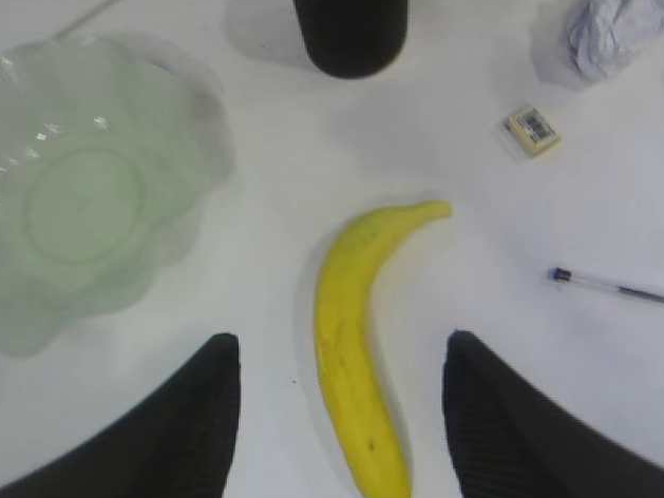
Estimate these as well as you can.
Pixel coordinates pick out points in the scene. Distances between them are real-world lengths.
Going straight from pixel (656, 245) to pixel (357, 125) covers 21.4 cm.
The distance between the lens and pixel (168, 253) is 37.2 cm.
The distance from the camera to pixel (652, 473) comes out to 6.8 cm.
Measured in 3D, the distance from pixel (652, 473) to pixel (279, 224) is 31.3 cm.
